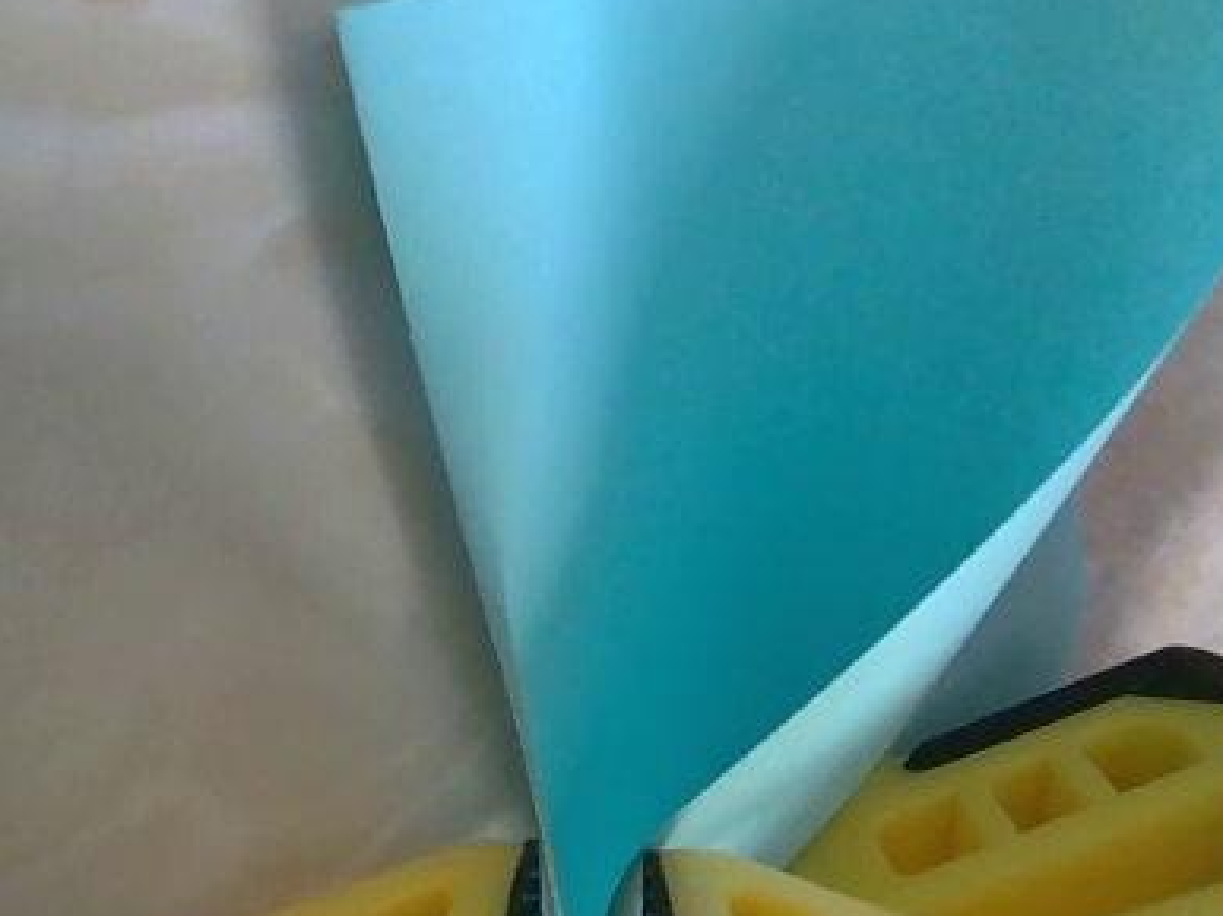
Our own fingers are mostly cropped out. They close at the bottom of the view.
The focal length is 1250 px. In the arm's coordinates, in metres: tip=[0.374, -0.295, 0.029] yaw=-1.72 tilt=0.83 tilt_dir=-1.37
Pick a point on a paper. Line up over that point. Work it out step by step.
Paper: at (860, 315)
Where the gripper would land: (530, 871)
Gap right in the image ~ 0.026 m
Gap up in the image ~ 0.043 m
Image right, in the arm's axes = (cos(yaw), sin(yaw)) = (cos(-1.72), sin(-1.72)) = (-0.149, -0.989)
Image up, in the arm's axes = (-sin(yaw), cos(yaw)) = (0.989, -0.149)
Move = gap right * image right + gap up * image up = 0.026 * (-0.149, -0.989) + 0.043 * (0.989, -0.149) = (0.039, -0.032) m
Target = tip + move = (0.374, -0.295) + (0.039, -0.032) = (0.413, -0.327) m
Length of the move = sqrt(0.039**2 + (-0.032)**2) = 0.050 m
Lined up to begin with (within 0.02 m)? 0.050 >= 0.02, so no
